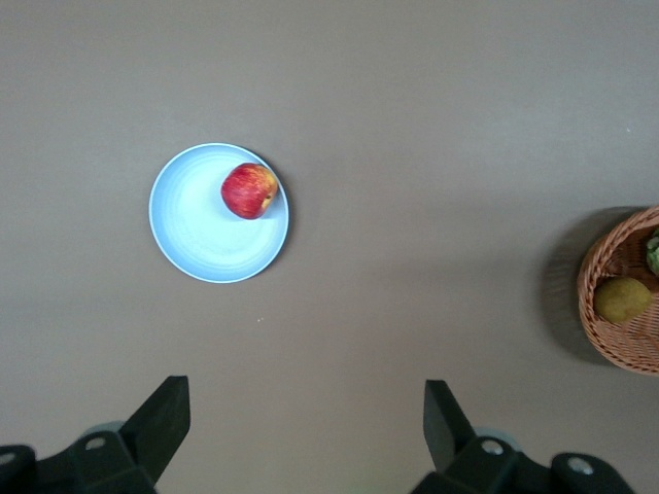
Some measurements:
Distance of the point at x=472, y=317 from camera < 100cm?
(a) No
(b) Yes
(b) Yes
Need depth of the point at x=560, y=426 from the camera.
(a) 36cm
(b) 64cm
(b) 64cm
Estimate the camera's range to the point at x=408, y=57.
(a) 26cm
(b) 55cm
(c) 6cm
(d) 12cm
(b) 55cm
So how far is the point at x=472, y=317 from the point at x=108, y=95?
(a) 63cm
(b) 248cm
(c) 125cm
(a) 63cm
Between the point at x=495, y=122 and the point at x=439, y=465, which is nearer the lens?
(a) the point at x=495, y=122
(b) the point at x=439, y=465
(b) the point at x=439, y=465
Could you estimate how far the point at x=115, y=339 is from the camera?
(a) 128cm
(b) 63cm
(b) 63cm
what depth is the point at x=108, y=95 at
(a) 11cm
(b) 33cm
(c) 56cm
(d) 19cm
(c) 56cm
